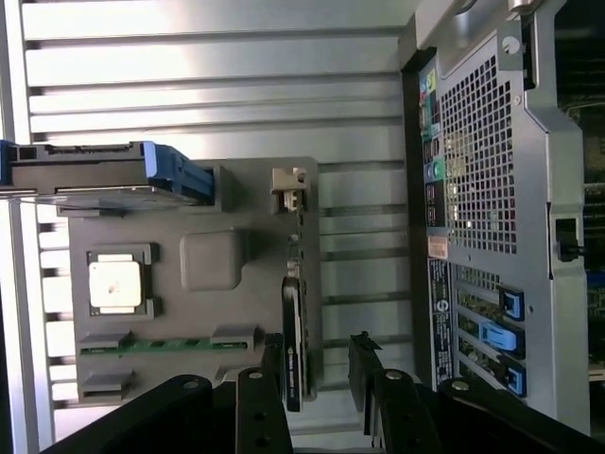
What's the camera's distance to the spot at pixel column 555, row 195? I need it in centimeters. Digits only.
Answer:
16.9
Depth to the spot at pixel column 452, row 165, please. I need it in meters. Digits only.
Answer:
0.266
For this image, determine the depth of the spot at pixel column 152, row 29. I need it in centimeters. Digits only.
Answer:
32.7
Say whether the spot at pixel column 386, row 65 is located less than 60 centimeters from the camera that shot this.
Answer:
yes
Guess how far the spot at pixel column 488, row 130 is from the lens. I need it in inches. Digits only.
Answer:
8.5
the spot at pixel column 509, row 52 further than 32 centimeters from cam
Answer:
no
